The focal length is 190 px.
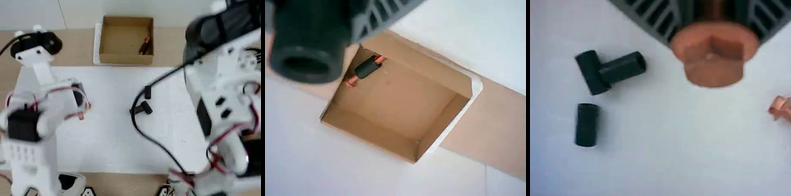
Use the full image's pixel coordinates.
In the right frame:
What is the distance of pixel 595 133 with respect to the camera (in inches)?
11.45

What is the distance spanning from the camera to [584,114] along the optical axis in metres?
0.282

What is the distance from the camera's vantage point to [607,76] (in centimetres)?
27.5

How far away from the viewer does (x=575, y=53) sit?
295mm

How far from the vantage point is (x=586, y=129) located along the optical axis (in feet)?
0.925

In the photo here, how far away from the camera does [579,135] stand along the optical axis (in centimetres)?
28.0

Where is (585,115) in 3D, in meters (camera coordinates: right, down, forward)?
(-0.108, 0.025, 0.282)

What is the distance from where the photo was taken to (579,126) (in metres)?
0.281

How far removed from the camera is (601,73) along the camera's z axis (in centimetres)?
27.3
